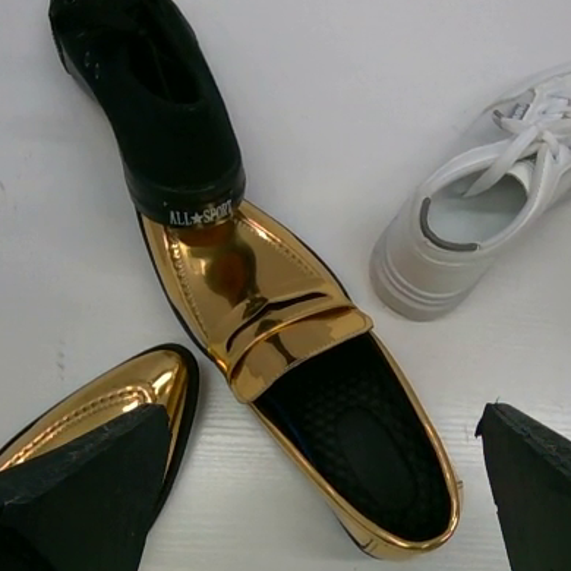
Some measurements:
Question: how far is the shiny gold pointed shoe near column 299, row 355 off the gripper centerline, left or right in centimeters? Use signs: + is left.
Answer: 1.8

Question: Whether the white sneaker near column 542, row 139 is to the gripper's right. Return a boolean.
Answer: True

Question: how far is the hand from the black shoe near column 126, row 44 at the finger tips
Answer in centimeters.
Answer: 26.3

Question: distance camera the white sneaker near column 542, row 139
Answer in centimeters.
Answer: 33.7

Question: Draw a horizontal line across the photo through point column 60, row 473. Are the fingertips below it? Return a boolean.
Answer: False

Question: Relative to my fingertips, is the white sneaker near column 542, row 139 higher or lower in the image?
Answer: Higher

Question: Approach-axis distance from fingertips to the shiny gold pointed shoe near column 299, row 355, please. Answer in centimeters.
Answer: 10.2

